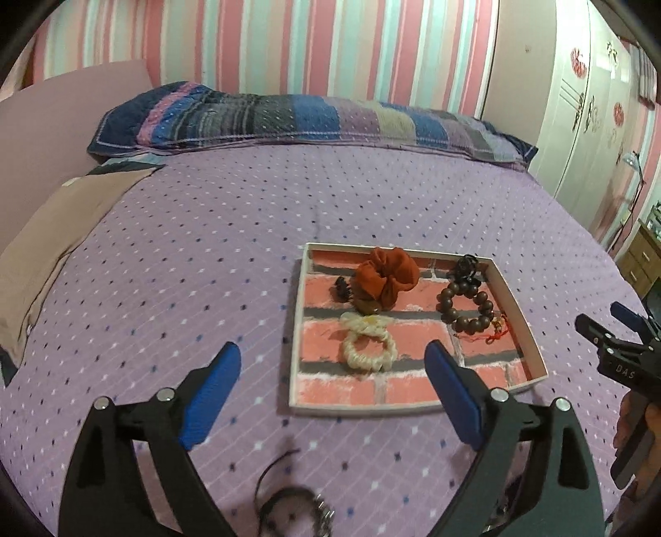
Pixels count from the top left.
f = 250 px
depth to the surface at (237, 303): 327 millimeters
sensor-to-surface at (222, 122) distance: 797 millimeters
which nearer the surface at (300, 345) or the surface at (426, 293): the surface at (300, 345)
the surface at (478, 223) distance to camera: 549 millimeters
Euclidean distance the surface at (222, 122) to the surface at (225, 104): 210 millimeters
